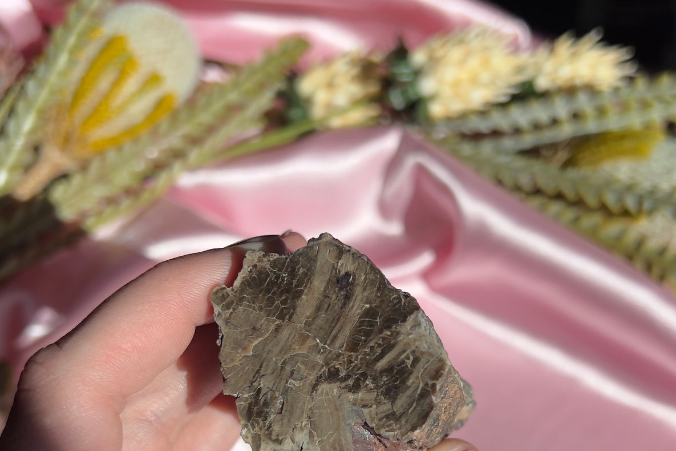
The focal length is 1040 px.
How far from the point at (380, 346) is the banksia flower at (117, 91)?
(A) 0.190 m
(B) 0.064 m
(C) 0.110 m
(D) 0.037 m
(A) 0.190 m
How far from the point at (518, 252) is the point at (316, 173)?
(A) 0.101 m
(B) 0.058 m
(A) 0.101 m
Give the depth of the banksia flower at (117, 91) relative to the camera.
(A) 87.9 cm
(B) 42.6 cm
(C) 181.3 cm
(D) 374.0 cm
(B) 42.6 cm
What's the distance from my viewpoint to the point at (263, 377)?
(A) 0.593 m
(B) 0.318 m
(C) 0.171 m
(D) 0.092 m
(B) 0.318 m
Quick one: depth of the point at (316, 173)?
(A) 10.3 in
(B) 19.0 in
(B) 19.0 in
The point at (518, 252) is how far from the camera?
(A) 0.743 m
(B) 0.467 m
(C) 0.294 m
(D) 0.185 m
(B) 0.467 m
